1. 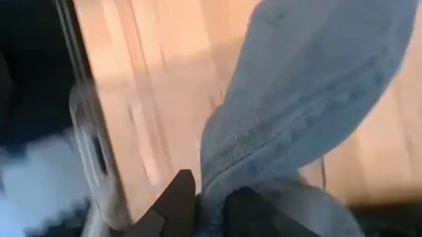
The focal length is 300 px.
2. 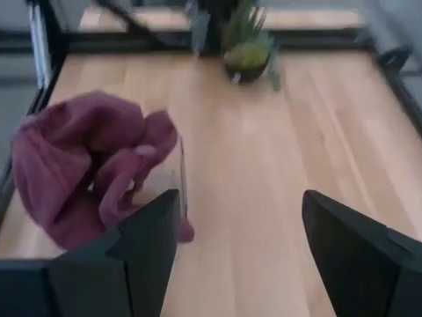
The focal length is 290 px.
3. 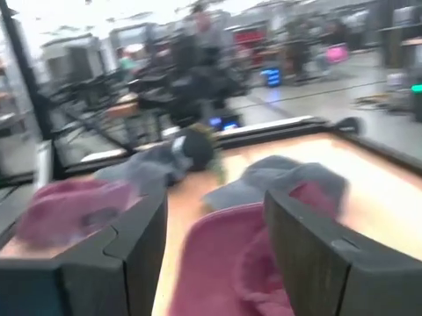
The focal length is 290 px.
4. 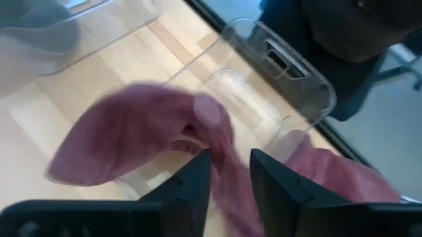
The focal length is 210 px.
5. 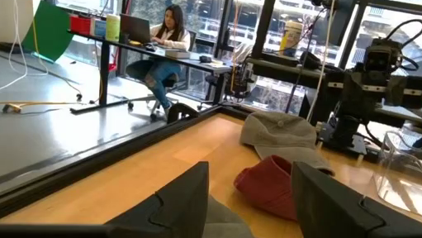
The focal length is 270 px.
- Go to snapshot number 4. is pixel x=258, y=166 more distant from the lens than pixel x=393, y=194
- no
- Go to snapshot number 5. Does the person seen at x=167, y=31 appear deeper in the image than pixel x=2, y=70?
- no
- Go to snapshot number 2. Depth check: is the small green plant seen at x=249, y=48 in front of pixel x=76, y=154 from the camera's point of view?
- no
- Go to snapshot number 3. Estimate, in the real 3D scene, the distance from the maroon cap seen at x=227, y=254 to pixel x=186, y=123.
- 17.2 inches
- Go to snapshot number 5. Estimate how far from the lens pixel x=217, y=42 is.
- 145.8 inches
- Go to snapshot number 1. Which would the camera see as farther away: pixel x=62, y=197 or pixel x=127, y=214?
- pixel x=62, y=197
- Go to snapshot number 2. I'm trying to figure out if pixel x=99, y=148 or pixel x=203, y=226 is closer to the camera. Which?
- pixel x=99, y=148
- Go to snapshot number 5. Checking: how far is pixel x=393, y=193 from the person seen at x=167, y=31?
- 124.0 inches
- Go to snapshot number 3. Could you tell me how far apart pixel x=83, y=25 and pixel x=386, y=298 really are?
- 156.2 inches
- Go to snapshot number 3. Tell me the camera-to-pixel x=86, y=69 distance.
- 124.1 inches
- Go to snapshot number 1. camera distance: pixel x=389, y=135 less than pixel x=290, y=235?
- no
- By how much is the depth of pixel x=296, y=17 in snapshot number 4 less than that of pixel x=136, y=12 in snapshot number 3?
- 106.7 inches
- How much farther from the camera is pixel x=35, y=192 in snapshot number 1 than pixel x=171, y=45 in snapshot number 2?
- 30.3 inches
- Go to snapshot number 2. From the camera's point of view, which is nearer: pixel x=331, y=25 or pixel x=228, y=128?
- pixel x=228, y=128
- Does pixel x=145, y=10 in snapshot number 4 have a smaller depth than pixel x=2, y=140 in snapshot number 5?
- yes
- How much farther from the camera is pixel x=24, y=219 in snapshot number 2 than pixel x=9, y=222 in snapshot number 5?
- 4.7 inches
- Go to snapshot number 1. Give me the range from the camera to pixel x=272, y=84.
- 4.2 inches
